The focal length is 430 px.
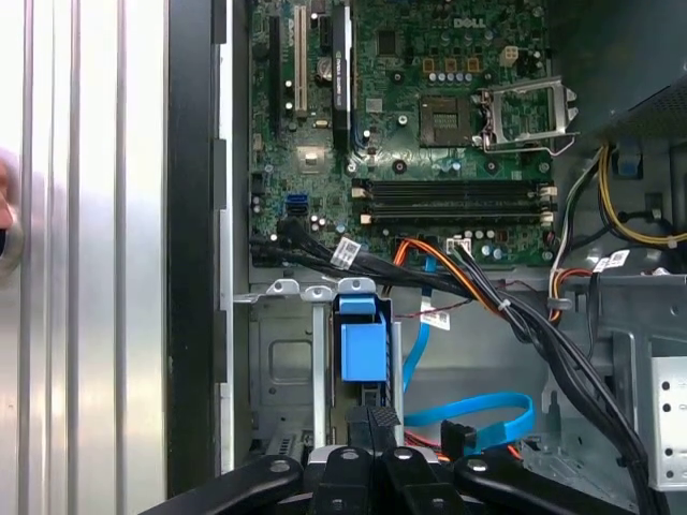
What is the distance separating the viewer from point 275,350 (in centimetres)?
35.0

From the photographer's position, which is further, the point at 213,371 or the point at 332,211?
the point at 332,211

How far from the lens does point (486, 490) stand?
10.5 cm

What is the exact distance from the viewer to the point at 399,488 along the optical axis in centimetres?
10.0

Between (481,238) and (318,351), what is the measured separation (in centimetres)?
19.2

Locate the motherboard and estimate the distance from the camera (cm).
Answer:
(429, 107), 34.5 cm

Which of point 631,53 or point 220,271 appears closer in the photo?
point 220,271

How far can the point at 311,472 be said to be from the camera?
0.11 m

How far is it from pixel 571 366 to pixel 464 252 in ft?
0.33

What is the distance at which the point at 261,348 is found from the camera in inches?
13.75

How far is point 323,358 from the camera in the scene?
0.20 metres

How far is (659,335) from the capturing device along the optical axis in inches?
9.10

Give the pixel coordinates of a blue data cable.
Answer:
(473, 403)

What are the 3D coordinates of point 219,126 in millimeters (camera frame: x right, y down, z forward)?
(-55, -61, 191)

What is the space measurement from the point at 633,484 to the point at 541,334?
9.0 centimetres

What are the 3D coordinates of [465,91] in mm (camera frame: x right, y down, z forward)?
(102, -140, 347)

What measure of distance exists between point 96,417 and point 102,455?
0.103ft

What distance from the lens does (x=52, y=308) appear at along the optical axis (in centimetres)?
35.3

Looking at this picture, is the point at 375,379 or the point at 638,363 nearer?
the point at 375,379
